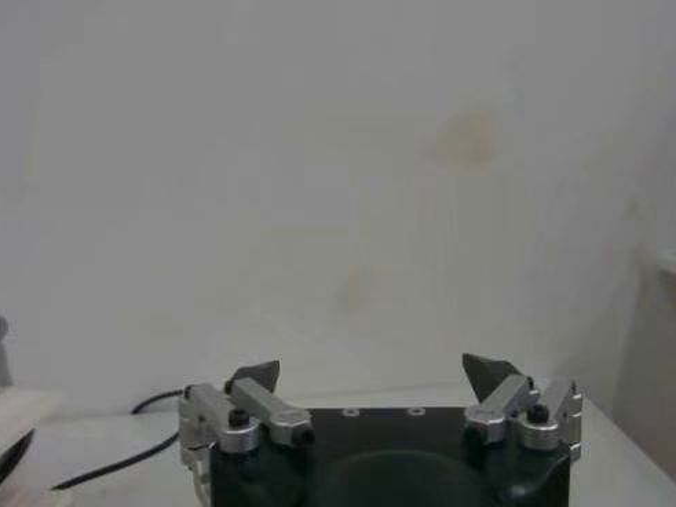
What is the range offset of the surface at (x=642, y=394) behind the surface at (x=611, y=92)?
8.4 cm
What is the range offset of the surface at (x=541, y=223) behind the surface at (x=358, y=438)?
42.4 cm
So how far away from us is the surface at (x=112, y=364) in this picture?
60.6 cm
From the camera's point of view, is the surface at (x=130, y=270) more than 100 cm away? Return a boolean.
false
Give me the depth of the surface at (x=248, y=178).
55.5 cm
